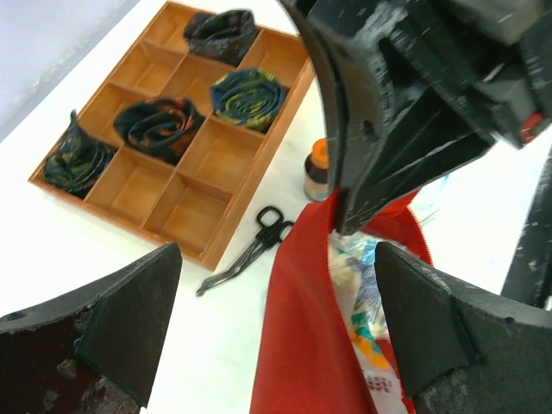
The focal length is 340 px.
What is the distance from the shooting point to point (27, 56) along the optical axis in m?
0.494

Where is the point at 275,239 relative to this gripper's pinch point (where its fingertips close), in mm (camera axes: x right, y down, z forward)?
(-5, 21, 265)

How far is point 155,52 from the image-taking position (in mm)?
507

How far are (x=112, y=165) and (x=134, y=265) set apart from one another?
356mm

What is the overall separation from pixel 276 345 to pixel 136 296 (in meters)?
0.087

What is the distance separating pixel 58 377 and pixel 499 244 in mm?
451

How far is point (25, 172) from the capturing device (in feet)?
1.575

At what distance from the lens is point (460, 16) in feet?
0.250

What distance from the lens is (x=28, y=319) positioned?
2.79 inches

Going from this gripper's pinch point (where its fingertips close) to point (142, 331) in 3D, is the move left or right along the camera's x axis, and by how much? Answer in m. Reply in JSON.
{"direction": "left", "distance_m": 0.042}

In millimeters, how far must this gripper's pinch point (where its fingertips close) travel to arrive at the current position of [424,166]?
76

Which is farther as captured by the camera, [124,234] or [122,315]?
[124,234]

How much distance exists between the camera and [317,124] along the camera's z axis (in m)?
0.478

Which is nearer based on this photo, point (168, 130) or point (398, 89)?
point (398, 89)

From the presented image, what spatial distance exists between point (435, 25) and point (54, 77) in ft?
2.091

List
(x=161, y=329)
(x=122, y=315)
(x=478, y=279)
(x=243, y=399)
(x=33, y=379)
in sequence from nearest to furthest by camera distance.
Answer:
1. (x=33, y=379)
2. (x=122, y=315)
3. (x=161, y=329)
4. (x=243, y=399)
5. (x=478, y=279)

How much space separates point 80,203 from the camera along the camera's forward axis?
0.402m

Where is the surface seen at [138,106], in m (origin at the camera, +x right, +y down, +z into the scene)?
(-0.177, -0.124, 0.415)

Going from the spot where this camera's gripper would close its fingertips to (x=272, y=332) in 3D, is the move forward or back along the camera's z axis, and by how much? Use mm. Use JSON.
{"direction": "forward", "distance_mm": 23}

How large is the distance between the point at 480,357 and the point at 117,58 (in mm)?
641

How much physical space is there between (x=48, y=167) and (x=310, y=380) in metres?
0.398

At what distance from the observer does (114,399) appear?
8.9cm

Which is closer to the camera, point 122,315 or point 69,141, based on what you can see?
point 122,315

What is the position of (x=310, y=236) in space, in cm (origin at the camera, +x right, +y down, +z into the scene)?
(1.3, 1.4, 15.6)

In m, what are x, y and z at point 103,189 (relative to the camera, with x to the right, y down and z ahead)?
(-0.225, -0.022, 0.422)

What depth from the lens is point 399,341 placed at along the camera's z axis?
0.386 ft

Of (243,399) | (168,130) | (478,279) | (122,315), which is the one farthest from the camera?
(168,130)
